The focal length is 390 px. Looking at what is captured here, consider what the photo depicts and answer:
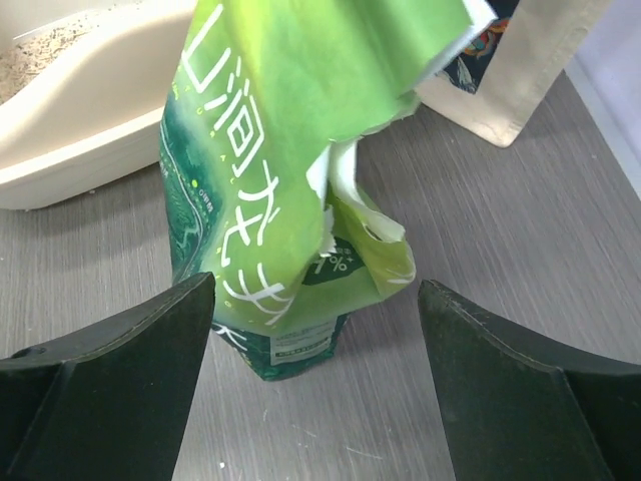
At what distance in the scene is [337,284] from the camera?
19.3cm

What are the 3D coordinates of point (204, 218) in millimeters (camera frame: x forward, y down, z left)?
(229, -12, 68)

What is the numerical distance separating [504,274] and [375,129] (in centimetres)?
26.3

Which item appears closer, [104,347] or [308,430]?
[104,347]

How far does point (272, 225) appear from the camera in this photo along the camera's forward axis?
0.521 feet

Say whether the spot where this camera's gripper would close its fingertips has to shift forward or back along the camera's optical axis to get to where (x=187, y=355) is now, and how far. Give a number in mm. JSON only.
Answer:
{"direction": "back", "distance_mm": 27}

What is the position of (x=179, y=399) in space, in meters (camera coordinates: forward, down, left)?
(0.116, 0.047, 0.042)

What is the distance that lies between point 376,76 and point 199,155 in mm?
121

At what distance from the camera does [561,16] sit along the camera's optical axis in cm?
28.2

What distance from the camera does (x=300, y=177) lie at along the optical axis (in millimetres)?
151

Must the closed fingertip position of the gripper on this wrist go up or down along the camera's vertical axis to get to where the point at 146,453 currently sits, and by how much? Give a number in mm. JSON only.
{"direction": "down", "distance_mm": 34}

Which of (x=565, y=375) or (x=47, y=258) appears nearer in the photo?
(x=565, y=375)

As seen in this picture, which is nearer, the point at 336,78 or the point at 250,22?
the point at 336,78

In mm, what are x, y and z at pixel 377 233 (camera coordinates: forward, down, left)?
(153, -2, -21)

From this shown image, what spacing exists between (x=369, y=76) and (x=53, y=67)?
24.7 cm

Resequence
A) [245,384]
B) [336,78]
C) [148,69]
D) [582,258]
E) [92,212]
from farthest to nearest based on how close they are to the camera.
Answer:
1. [92,212]
2. [582,258]
3. [245,384]
4. [148,69]
5. [336,78]

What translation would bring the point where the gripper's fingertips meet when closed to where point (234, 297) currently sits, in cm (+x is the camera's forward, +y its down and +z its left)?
(2.6, 0.7, 3.6)

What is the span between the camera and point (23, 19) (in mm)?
435

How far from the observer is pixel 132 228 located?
36.6 centimetres

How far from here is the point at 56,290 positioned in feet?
1.137

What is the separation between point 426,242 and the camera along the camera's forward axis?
35.6cm

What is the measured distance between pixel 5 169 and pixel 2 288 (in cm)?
12.2

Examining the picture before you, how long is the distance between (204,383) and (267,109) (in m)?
0.240

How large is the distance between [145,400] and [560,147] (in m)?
0.429

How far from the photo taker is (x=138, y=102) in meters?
0.303

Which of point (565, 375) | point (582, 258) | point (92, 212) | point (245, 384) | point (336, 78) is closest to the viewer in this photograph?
point (565, 375)

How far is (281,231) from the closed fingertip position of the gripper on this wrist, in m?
0.025
